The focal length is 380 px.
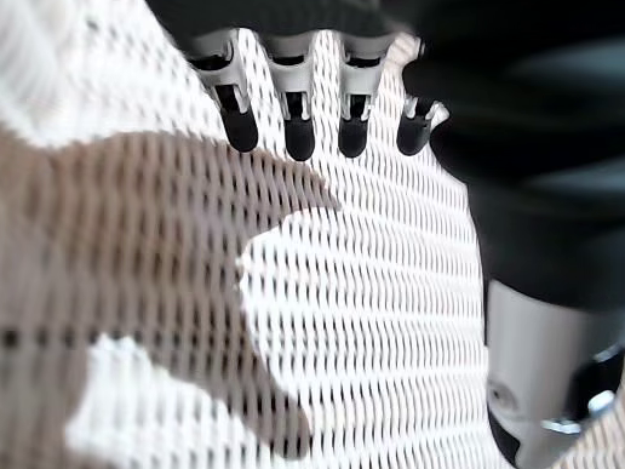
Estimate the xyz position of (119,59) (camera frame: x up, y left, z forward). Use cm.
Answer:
(6.0, 6.7, 13.5)

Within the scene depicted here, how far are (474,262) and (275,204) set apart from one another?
159mm

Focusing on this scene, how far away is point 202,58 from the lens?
0.327ft

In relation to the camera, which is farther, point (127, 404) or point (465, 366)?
point (465, 366)

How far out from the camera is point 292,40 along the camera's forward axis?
9.5 cm

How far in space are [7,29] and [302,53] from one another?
0.073 m

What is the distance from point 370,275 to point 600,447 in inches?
7.46

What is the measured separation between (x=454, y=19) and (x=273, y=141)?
127 mm

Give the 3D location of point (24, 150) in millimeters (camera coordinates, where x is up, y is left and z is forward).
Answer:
(23, 80, 105)

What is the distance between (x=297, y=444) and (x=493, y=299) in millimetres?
101

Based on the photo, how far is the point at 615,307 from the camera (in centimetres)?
5.9

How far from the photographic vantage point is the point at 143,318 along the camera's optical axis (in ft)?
0.379

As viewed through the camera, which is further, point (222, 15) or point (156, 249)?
point (156, 249)

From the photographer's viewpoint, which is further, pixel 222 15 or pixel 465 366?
pixel 465 366

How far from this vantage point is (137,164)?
0.129 m

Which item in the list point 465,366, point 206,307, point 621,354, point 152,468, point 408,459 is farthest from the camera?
point 465,366

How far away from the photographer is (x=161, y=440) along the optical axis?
10.9 centimetres

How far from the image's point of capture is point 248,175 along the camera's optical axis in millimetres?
158

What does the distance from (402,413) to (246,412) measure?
87 millimetres

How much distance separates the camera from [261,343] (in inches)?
5.49

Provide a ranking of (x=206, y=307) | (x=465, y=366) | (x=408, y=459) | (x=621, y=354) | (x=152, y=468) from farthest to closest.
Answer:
(x=465, y=366)
(x=408, y=459)
(x=206, y=307)
(x=152, y=468)
(x=621, y=354)

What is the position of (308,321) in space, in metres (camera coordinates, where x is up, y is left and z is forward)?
(-0.037, 0.002, 0.157)

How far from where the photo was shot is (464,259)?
0.821ft
